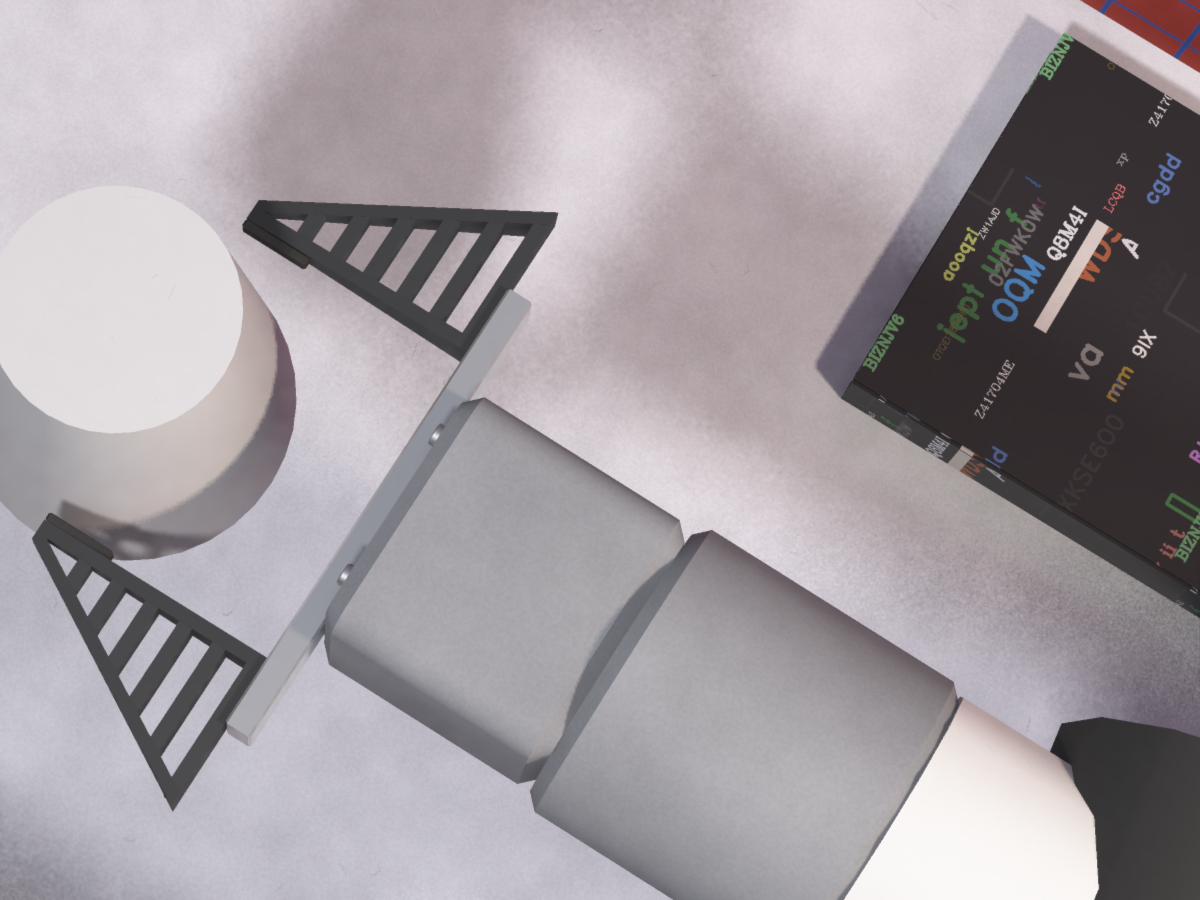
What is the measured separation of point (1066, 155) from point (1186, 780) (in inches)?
15.92

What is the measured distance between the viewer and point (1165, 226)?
48.96 inches

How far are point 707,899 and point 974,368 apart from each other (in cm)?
37.3

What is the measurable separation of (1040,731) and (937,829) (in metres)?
0.36

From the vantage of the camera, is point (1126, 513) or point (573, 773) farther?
point (1126, 513)

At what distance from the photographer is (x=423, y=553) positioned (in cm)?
87.6

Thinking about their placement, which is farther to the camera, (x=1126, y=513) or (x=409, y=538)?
(x=1126, y=513)

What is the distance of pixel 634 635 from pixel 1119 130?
0.42 meters

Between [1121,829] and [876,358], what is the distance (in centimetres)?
36.9

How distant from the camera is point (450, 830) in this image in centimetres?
120.0

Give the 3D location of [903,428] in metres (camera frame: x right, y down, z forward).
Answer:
(0.085, -0.006, 1.234)

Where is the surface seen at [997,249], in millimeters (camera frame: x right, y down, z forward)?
(112, -56, 1236)

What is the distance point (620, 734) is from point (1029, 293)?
39.7 cm

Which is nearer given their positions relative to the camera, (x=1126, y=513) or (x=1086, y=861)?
(x=1086, y=861)

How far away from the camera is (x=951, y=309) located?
4.037 feet

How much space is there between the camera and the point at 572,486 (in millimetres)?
881

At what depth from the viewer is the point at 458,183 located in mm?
1242

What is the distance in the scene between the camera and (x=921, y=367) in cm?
122.6

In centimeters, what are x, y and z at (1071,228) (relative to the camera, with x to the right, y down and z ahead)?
(13.3, -6.2, 124.0)

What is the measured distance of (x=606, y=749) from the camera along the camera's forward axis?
870 mm

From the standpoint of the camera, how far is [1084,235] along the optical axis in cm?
124.0
